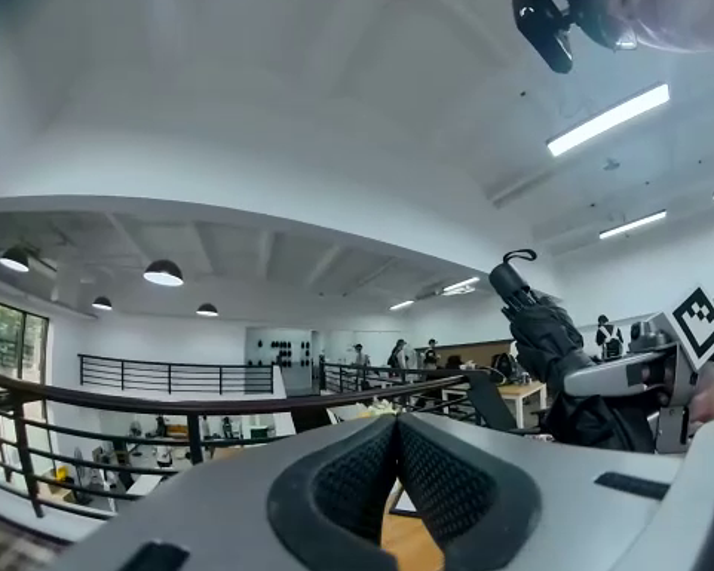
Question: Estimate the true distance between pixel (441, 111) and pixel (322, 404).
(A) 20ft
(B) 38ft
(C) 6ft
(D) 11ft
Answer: D

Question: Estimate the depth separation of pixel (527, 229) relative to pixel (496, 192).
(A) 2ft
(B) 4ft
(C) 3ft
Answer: A

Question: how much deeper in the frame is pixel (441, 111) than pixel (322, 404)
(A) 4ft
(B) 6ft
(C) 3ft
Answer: C

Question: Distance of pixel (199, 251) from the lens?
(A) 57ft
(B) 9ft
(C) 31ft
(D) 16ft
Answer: D

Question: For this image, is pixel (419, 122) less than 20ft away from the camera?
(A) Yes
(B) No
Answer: A

